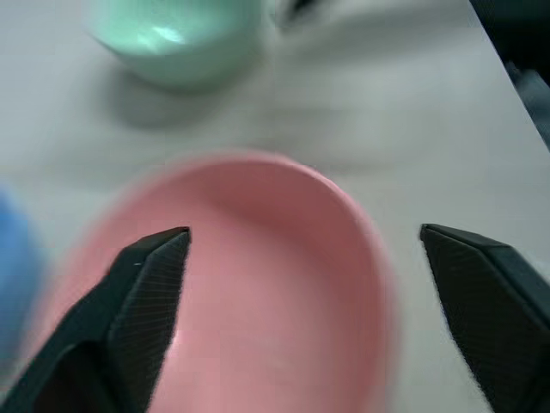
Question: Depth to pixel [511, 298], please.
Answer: About 0.063 m

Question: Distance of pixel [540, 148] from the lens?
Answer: About 0.201 m

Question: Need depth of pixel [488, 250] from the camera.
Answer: About 0.073 m

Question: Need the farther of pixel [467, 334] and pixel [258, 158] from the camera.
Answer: Pixel [258, 158]

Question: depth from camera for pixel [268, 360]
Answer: About 0.158 m

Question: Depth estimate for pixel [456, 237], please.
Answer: About 0.084 m

